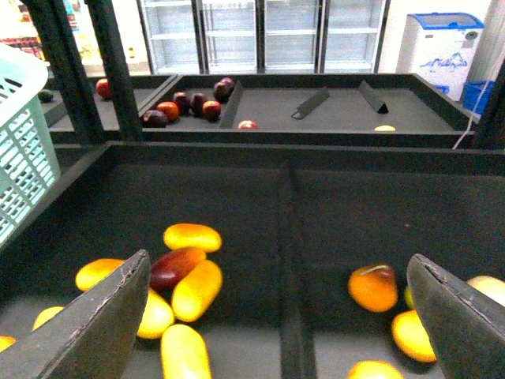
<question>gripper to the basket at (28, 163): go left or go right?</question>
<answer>left</answer>
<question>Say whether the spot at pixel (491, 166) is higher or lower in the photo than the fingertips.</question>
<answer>higher</answer>
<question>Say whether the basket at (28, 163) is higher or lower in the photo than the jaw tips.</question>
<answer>higher</answer>
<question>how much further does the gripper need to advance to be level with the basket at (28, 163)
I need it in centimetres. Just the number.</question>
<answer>30.1</answer>
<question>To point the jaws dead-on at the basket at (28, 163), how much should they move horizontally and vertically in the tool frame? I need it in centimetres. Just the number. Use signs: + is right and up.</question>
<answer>(-30.7, -10.4)</answer>
